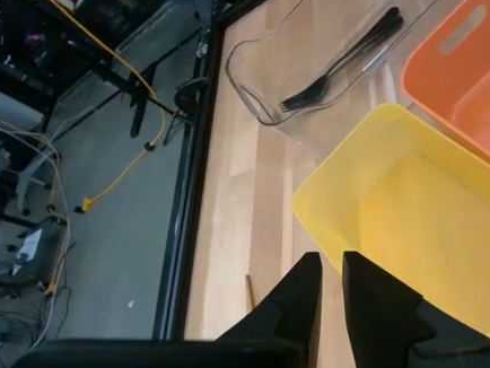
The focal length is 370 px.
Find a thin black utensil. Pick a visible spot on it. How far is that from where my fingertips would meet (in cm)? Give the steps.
Where the fingertips would meet: pixel (329, 266), depth ~ 11.0 cm
Thin black utensil: pixel (388, 24), depth ~ 43.0 cm
Ahead = object depth - fingertip depth = 43.0 - 11.0 = 32.0 cm
Right of the fingertips ~ 10.0 cm
Down from the fingertips ~ -23.0 cm
Distance = sqrt(ahead**2 + right**2 + down**2) = sqrt(32.0**2 + 10.0**2 + (-23.0)**2) = 40.7 cm
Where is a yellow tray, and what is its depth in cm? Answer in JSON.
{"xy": [407, 202], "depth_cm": 33.6}
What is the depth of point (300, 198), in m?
0.33
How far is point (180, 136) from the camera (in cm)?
243.1
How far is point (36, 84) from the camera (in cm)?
416.6
